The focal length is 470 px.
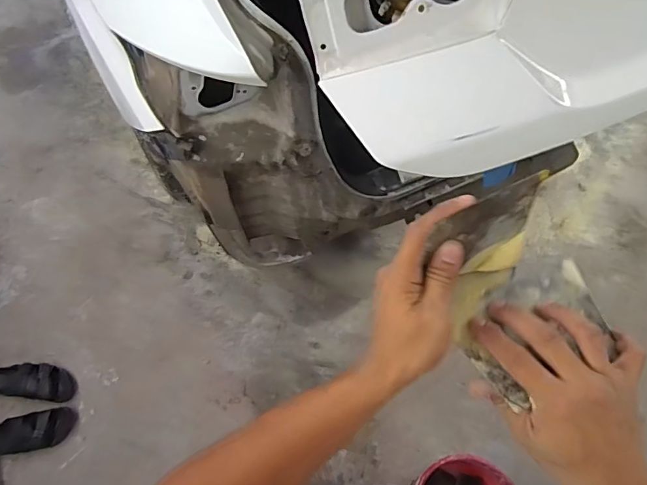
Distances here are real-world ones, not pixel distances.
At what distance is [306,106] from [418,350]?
0.578m

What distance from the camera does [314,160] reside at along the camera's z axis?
915mm

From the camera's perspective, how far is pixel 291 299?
1683 millimetres

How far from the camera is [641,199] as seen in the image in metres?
1.863

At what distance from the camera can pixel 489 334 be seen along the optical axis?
1.237 ft

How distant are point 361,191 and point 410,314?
683 millimetres

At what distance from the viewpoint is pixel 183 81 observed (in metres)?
0.802

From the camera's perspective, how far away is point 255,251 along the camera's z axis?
1.392 m

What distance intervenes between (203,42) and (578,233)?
1.580 metres

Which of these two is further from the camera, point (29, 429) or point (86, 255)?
point (86, 255)

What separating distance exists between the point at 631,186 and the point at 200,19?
1.829 m

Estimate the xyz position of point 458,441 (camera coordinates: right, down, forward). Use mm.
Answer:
(424, 627, 1467)

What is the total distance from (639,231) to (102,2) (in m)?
1.866

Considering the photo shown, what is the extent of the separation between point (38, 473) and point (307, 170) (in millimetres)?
1349

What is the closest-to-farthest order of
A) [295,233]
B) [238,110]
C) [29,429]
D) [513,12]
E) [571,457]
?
[571,457] < [513,12] < [238,110] < [295,233] < [29,429]

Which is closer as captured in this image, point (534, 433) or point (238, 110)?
point (534, 433)

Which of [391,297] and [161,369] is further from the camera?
[161,369]

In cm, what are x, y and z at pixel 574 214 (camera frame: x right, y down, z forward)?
(93.6, -10.5, 177.9)

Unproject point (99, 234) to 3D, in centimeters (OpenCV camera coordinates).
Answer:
(-87.2, -3.1, 179.0)

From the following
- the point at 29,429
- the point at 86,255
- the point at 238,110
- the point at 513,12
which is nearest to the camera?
the point at 513,12

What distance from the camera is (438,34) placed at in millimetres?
580

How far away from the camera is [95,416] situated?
1.526m

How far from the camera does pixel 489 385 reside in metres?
0.365
